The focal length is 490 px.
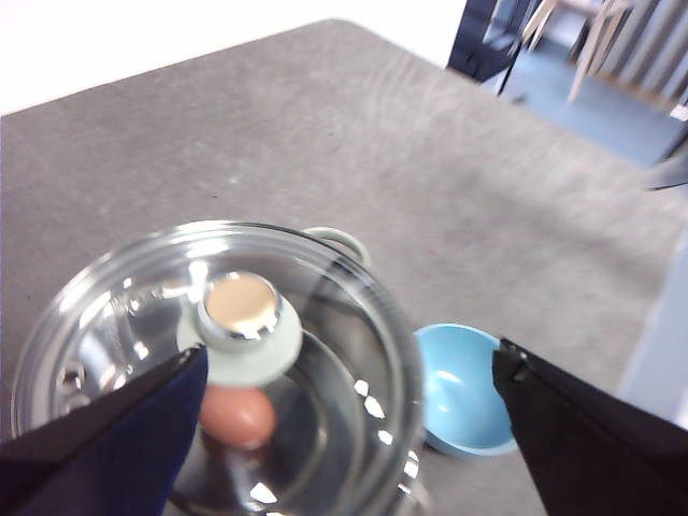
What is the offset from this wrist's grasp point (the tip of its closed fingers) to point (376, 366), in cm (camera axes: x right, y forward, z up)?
(1.8, 22.5, -5.2)

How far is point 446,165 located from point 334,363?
0.427m

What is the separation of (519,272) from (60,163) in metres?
0.575

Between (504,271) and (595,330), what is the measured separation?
118 mm

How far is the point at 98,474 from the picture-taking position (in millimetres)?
84

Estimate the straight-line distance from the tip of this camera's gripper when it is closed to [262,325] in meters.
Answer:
0.142

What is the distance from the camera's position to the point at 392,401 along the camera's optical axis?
1.045 feet

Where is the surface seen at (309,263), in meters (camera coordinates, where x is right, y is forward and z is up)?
(-0.035, 0.390, -0.004)

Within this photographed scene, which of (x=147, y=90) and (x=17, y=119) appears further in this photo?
(x=147, y=90)

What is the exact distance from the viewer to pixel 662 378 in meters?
0.583

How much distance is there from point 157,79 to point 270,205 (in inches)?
12.84

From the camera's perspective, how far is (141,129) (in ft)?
2.179

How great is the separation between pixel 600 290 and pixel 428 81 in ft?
1.647

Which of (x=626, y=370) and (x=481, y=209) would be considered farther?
(x=481, y=209)

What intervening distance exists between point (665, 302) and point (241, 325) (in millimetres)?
578

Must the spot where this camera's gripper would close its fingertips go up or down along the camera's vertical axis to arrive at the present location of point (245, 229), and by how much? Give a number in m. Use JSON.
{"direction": "up", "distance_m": 0.050}

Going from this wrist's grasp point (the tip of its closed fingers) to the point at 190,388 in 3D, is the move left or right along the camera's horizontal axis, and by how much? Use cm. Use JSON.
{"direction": "left", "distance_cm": 3.8}

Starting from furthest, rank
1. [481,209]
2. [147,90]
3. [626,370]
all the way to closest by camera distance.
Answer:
1. [147,90]
2. [481,209]
3. [626,370]

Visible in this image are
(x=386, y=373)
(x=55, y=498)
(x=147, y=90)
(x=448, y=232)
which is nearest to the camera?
(x=55, y=498)

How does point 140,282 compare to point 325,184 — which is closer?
point 140,282

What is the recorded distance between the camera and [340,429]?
0.377 metres

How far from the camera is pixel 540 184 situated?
0.738 meters

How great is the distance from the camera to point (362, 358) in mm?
380

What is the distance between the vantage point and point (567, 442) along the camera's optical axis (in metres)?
0.098

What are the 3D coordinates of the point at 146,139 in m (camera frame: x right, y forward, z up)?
(-0.274, 0.653, 0.160)

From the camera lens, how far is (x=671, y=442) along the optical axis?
79mm

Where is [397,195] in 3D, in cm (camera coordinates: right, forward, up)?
(6.1, 66.4, 8.7)
